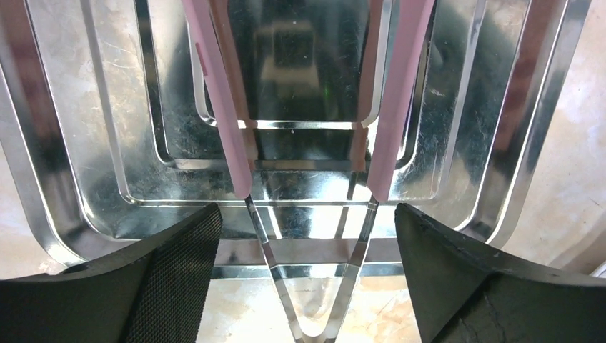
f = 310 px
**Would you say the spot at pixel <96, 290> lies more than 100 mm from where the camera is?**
no

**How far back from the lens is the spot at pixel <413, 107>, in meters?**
Its depth is about 0.156 m.

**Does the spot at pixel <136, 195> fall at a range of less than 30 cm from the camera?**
yes

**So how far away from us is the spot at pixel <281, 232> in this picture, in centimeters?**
Roughly 17.7 cm.

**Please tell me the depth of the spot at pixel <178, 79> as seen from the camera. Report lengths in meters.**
Depth: 0.143 m.

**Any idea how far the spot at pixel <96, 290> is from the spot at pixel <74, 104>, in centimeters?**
~12.0 cm

